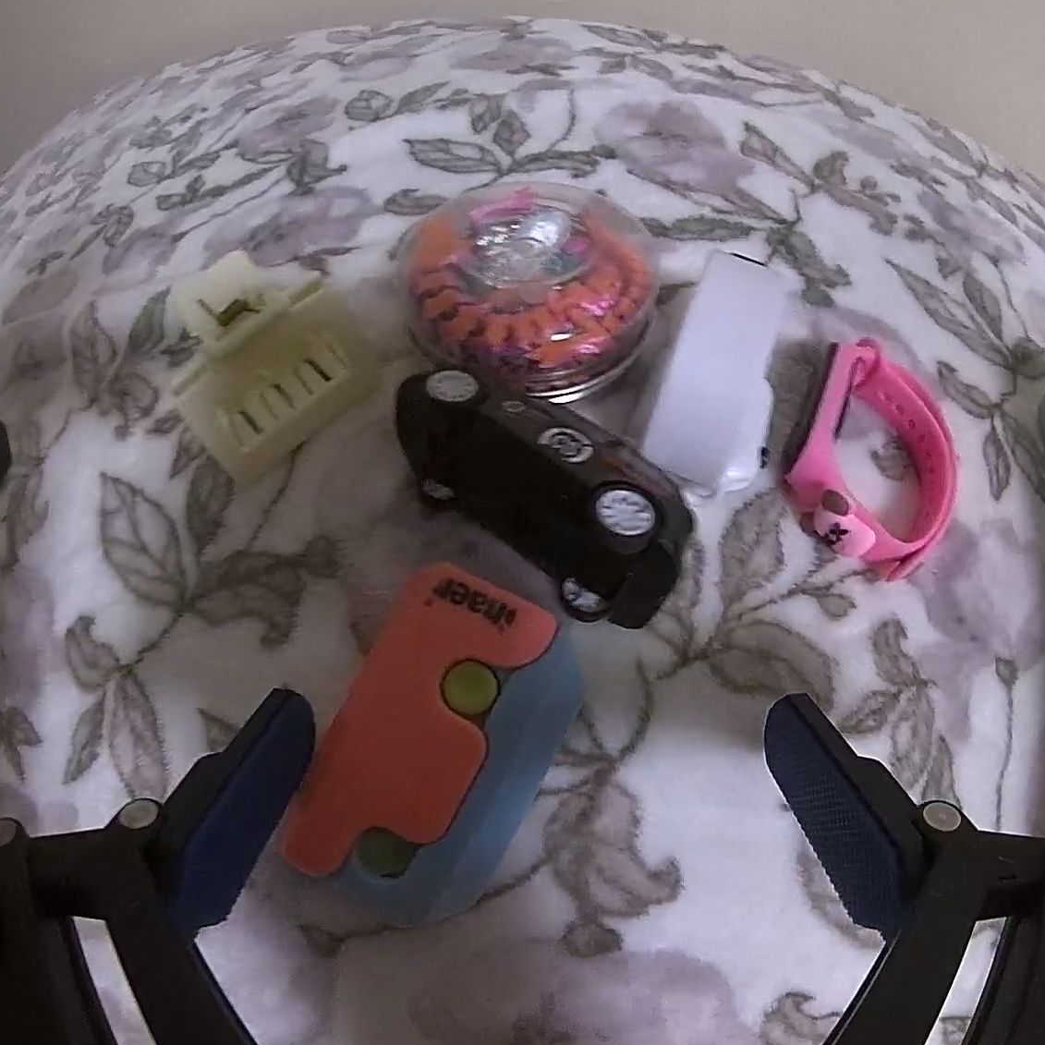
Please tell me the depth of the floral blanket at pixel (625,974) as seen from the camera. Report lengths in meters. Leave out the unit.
0.095
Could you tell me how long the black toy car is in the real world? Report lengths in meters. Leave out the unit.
0.070
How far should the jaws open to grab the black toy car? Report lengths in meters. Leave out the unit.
0.032
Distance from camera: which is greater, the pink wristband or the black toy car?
pink wristband
